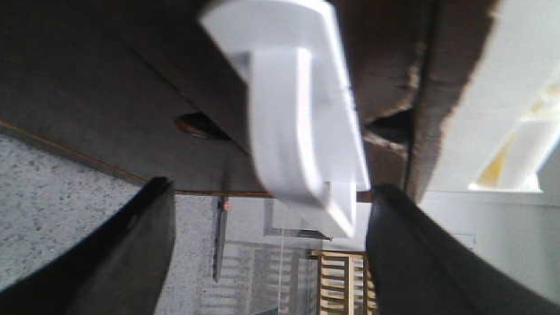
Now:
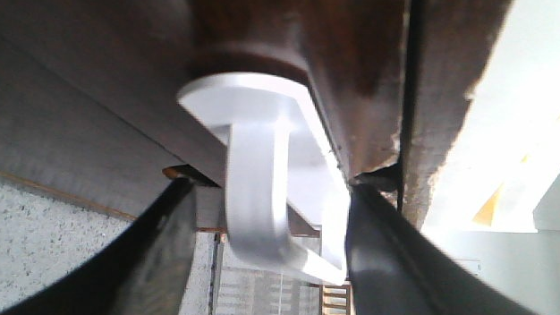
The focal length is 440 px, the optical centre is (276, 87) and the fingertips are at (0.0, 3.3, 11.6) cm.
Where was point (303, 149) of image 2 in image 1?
[324, 84]
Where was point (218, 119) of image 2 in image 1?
[239, 45]
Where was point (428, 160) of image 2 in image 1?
[443, 99]
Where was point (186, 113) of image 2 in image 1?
[206, 37]
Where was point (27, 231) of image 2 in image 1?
[36, 187]
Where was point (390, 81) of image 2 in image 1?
out of view
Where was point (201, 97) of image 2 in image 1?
[223, 15]
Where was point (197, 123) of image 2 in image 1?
[216, 50]
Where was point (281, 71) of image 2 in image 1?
out of view
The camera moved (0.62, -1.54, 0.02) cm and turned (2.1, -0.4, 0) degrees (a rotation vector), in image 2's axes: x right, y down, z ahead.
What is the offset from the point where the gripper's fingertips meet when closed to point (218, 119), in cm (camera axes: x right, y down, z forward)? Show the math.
Same point in image 1: (239, 45)
Lens distortion: small
Without the rotation = (239, 45) rotated by (-2.1, 0.4, 0) degrees = (242, 61)
Parallax in y = 61 - 119 = -58 px
Pixels from centre = 61 - 87 = -26 px
Depth = (focal length * move down - pixels from centre * move ahead) / parallax = (440 * (-1.54) - (-26) * 0.02) / (-58) = (-677.6 - (-0.52)) / (-58) = -677.08 / (-58) = 11.7 cm
Right of the camera = (x - centre x) * depth / focal length = (218 - 276) * 11.7 / 440 = -1.5 cm
Down from the camera = (y - centre y) * depth / focal length = (119 - 87) * 11.7 / 440 = 0.9 cm
Offset = (right, down, depth) - fingertips = (-1.5, 0.9, 11.7) - (0.0, 3.3, 11.6) = (-1.5, -2.4, 0.1) cm
Between the fingers? no
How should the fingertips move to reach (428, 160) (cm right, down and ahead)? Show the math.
Same point in image 1: (443, 99)
Lens distortion: small
Without the rotation = (443, 99) rotated by (-2.1, 0.4, 0) degrees = (447, 115)
Parallax in y = 115 - 160 = -45 px
Pixels from centre = 115 - 87 = 28 px
Depth = (focal length * move down - pixels from centre * move ahead) / parallax = (440 * (-1.54) - 28 * 0.02) / (-45) = (-677.6 - 0.56) / (-45) = -678.16 / (-45) = 15.1 cm
Right of the camera = (x - centre x) * depth / focal length = (428 - 276) * 15.1 / 440 = 5.2 cm
Down from the camera = (y - centre y) * depth / focal length = (160 - 87) * 15.1 / 440 = 2.5 cm
Offset = (right, down, depth) - fingertips = (5.2, 2.5, 15.1) - (0.0, 3.3, 11.6) = (5.2, -0.8, 3.5) cm
Between the fingers? no
